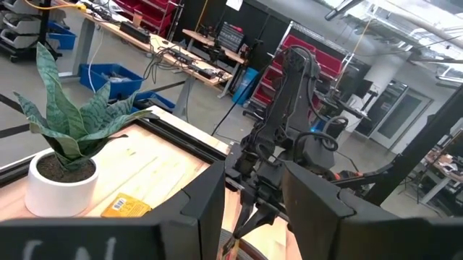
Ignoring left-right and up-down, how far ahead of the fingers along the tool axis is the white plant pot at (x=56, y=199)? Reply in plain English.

The white plant pot: 7.9 inches.

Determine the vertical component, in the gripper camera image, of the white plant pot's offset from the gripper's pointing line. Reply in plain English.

6.4 inches down.

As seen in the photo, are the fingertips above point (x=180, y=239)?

Yes.

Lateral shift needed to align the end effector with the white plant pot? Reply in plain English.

Around 11.1 inches to the left.

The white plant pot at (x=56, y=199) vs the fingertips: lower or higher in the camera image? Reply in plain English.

In the camera image, the white plant pot at (x=56, y=199) appears lower than the fingertips.

